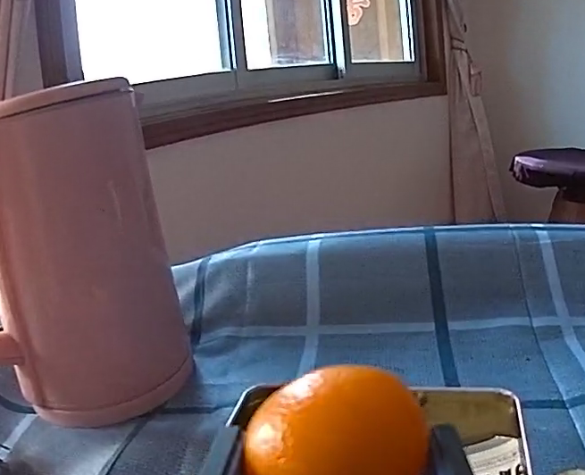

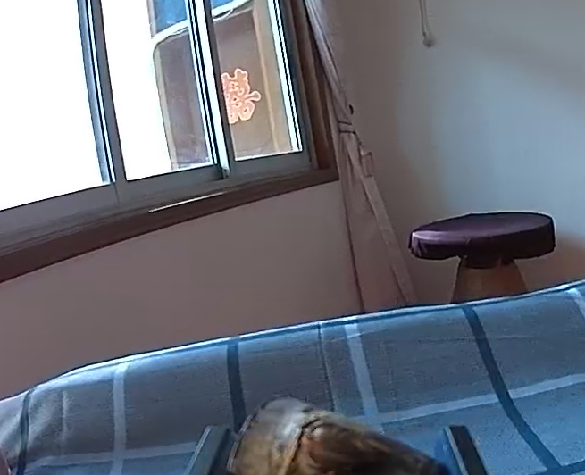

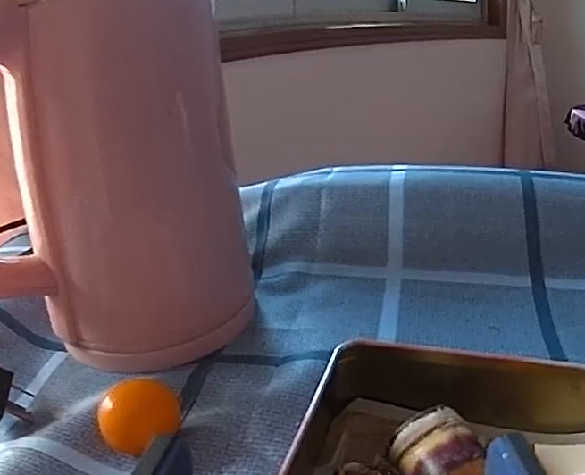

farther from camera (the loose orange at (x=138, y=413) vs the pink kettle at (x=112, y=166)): The pink kettle.
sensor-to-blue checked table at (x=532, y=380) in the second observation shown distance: 395 millimeters.
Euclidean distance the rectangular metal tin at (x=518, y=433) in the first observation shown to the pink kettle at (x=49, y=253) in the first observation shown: 294 millimeters.
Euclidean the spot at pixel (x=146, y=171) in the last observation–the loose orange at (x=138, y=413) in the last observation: 126 millimeters.
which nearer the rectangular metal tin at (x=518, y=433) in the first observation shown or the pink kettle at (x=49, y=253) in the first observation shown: The rectangular metal tin.
